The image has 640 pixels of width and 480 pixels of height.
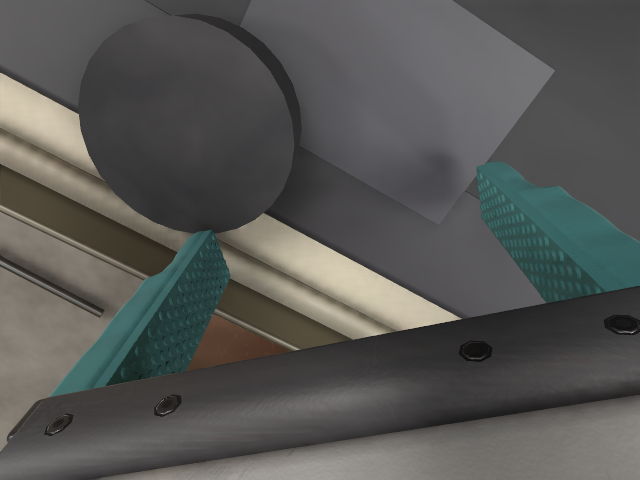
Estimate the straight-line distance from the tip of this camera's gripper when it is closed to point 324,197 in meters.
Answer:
0.028

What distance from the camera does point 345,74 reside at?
0.600 feet

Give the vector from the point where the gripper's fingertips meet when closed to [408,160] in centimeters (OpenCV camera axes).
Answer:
(2.9, -2.9, 1.2)

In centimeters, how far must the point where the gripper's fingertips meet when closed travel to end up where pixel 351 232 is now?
3.1

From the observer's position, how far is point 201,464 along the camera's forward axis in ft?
0.198

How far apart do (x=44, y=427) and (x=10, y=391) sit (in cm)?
173.8

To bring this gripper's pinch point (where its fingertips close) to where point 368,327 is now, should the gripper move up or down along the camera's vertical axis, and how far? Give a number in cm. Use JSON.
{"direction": "down", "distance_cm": 5.6}

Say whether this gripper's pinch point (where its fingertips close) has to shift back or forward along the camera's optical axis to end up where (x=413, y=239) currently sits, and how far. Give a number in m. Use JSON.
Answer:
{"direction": "forward", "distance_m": 0.030}

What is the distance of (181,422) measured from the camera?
0.226 feet

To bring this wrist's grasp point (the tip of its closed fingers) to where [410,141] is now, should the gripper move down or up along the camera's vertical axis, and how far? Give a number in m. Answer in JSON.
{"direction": "up", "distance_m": 0.037}

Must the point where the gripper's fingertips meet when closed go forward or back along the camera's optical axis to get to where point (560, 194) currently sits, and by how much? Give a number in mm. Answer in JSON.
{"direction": "back", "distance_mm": 56}

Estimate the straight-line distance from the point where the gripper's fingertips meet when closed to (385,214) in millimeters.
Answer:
33

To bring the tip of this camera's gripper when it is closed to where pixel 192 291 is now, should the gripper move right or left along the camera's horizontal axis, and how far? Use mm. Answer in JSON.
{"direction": "left", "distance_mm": 56}

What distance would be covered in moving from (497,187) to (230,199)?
0.334 ft

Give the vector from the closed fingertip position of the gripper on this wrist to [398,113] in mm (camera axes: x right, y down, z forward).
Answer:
(23, -48, 3)

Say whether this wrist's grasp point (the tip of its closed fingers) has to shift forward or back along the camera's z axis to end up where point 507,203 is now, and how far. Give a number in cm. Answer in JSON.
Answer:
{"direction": "back", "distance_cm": 4.5}

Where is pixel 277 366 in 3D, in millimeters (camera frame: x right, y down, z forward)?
(-7, 22, 75)

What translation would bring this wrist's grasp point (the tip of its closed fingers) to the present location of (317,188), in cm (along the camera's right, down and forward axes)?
(-1.2, -1.8, 2.2)

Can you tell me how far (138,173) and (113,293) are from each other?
3.991ft

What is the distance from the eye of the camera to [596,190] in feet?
0.656
